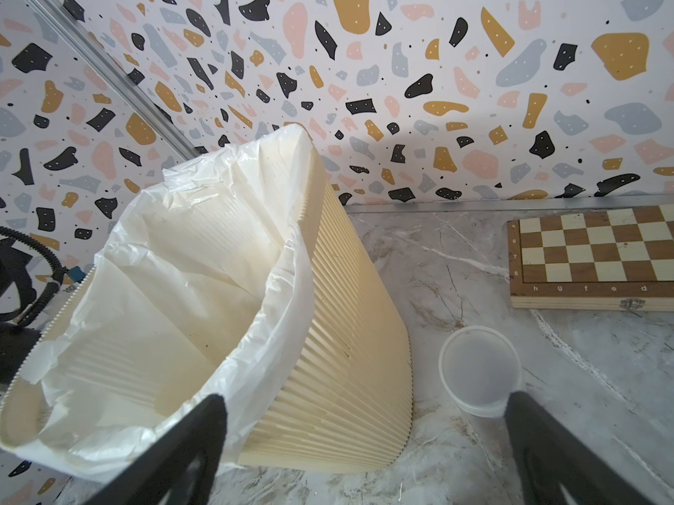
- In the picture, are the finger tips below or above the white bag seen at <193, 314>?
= below
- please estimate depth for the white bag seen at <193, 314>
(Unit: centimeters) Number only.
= 33.9
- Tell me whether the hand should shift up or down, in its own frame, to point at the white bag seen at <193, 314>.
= down
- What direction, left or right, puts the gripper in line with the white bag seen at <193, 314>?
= left
